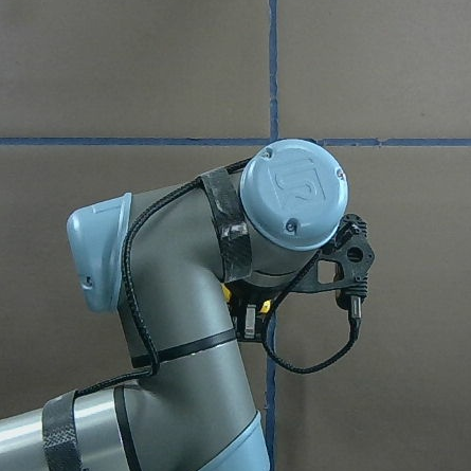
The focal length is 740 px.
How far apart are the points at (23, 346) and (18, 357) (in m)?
0.013
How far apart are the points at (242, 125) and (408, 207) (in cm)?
22.3
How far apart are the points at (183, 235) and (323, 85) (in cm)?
48.3
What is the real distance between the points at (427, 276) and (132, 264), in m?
0.436
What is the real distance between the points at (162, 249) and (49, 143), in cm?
46.6
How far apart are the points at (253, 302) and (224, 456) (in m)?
0.207
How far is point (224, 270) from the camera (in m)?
0.521
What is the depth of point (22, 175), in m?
0.886
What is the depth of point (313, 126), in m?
0.904
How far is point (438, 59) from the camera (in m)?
0.940
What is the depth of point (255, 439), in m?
0.507
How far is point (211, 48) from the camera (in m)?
0.942
